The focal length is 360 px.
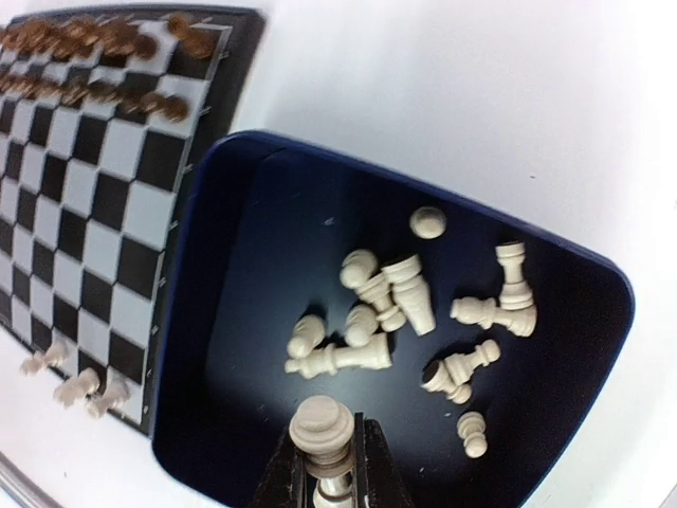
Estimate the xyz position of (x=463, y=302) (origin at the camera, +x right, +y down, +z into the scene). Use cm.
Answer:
(6.4, 2.3, 16.7)

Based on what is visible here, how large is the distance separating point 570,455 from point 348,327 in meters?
0.176

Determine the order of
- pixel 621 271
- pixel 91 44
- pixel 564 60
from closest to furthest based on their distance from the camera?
pixel 621 271 → pixel 564 60 → pixel 91 44

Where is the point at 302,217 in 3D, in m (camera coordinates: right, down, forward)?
(-0.015, -0.019, 0.185)

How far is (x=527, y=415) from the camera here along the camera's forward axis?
0.155 meters

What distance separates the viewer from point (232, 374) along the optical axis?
205mm

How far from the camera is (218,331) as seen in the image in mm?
203

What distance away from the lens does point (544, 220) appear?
16.4 centimetres

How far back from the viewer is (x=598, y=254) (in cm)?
10.8

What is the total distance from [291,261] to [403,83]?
109mm

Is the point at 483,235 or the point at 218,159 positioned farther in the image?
the point at 483,235

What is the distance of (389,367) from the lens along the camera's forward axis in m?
0.187

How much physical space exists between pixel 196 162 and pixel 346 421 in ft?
0.495

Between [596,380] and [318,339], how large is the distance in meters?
0.133

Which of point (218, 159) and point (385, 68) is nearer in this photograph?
point (218, 159)

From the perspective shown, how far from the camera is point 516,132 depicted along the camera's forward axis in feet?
0.527

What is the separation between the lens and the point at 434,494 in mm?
191

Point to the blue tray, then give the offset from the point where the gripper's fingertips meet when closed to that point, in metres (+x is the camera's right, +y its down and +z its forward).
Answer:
[244,275], offset (-0.046, -0.040, 0.101)
